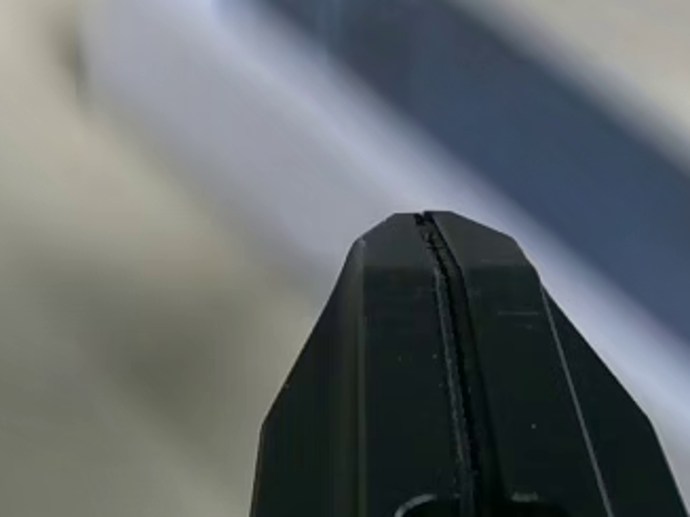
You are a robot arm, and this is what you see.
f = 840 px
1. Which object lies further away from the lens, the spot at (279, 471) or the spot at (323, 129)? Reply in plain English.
The spot at (323, 129) is further.
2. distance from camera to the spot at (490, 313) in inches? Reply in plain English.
It's roughly 2.8 inches from the lens.
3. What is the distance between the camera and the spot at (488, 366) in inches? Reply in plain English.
Roughly 2.6 inches.
